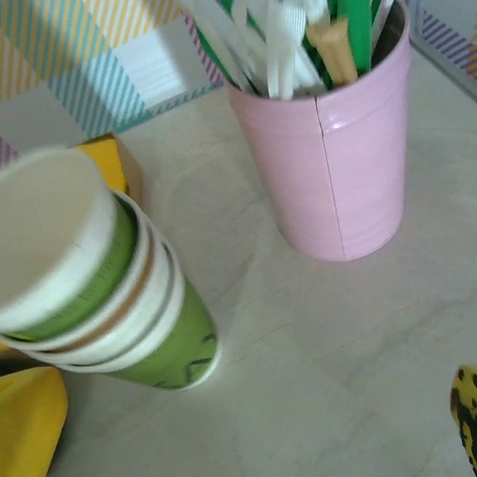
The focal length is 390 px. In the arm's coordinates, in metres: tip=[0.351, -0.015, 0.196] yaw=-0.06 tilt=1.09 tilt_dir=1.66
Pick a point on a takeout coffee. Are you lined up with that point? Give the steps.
Takeout coffee: at (86, 288)
Where the gripper would land if lowered straight down: (337, 461)
Gap right in the picture: about -0.079 m
Gap up in the picture: about 0.050 m
Picture right, in the arm's axes = (cos(yaw), sin(yaw)) = (cos(-0.06), sin(-0.06)) = (0.998, -0.060)
Picture up, in the arm's axes = (-sin(yaw), cos(yaw)) = (0.060, 0.998)
Move = gap right * picture right + gap up * picture up = -0.079 * (0.998, -0.060) + 0.050 * (0.060, 0.998) = (-0.076, 0.055) m
New position = tip + move = (0.351, -0.015) + (-0.076, 0.055) = (0.275, 0.040) m
Distance to move = sqrt((-0.076)^2 + 0.055^2) = 0.094 m
Lined up (within 0.02 m)? 0.094 >= 0.02, so no
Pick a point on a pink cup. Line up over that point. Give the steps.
Pink cup: at (339, 159)
Where the gripper would land if lowered straight down: (337, 461)
Gap right in the picture: about 0.030 m
Gap up in the picture: about 0.133 m
Picture right, in the arm's axes = (cos(yaw), sin(yaw)) = (cos(-0.06), sin(-0.06)) = (0.998, -0.060)
Picture up, in the arm's axes = (-sin(yaw), cos(yaw)) = (0.060, 0.998)
Move = gap right * picture right + gap up * picture up = 0.030 * (0.998, -0.060) + 0.133 * (0.060, 0.998) = (0.038, 0.131) m
New position = tip + move = (0.351, -0.015) + (0.038, 0.131) = (0.389, 0.116) m
Distance to move = sqrt(0.038^2 + 0.131^2) = 0.136 m
Lined up before moving (within 0.02 m)? 0.136 >= 0.02, so no
